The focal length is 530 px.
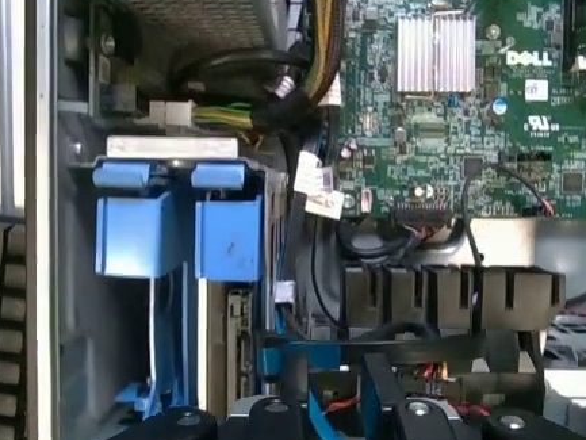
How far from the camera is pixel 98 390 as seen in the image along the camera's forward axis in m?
0.218

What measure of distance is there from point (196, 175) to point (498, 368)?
16.0 centimetres

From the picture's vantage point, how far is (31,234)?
0.552 ft

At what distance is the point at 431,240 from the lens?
324mm

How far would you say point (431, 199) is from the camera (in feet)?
1.025

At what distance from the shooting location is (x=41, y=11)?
0.537 feet

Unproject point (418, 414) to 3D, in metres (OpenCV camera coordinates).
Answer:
(0.025, 0.038, 0.106)

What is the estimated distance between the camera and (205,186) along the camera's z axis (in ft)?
0.569

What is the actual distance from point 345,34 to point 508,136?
11.2 centimetres

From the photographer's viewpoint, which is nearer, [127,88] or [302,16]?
[127,88]

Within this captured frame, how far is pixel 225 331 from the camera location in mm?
186

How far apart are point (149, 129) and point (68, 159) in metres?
0.055

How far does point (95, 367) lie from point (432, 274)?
0.492ft

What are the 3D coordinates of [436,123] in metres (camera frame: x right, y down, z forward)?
(0.084, -0.056, 0.309)

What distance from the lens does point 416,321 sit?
0.240 metres

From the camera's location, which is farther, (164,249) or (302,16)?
(302,16)

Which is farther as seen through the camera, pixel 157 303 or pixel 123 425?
pixel 123 425
